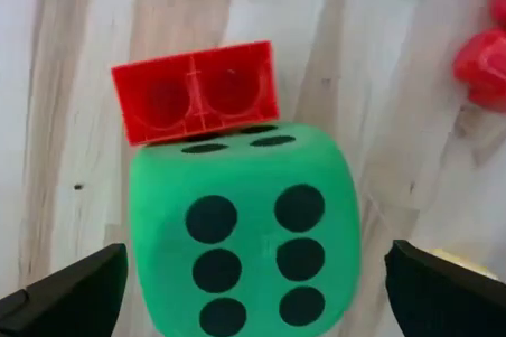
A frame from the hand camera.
<question>Tell me the width of the red two-stud brick in the real world. (in inches) Tell me briefly.</question>
<answer>Roughly 1.2 inches.</answer>
<question>Please give distance of the red two-stud brick at (194, 90) from the green die at (241, 249). (in inches) Answer in a sentence.</question>
<answer>It comes to 2.7 inches.</answer>
<question>Tell me the actual length of the red two-stud brick. (in inches) Tell me briefly.</question>
<answer>around 2.4 inches</answer>
<question>So how far away from us is the green die in this picture in inches? Tell me briefly.</question>
<answer>Looks like 4.3 inches.</answer>
